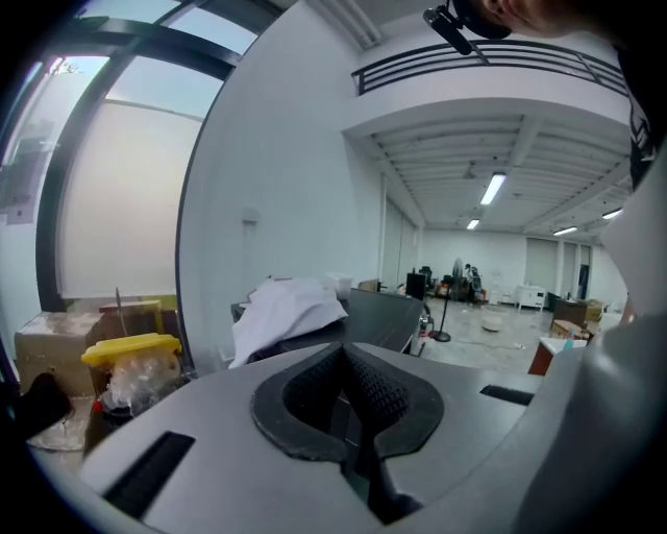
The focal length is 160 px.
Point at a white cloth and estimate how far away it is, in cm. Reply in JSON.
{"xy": [287, 313], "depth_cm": 32.9}
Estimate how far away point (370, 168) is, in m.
2.030
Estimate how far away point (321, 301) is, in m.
0.381
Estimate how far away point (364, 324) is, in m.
0.411
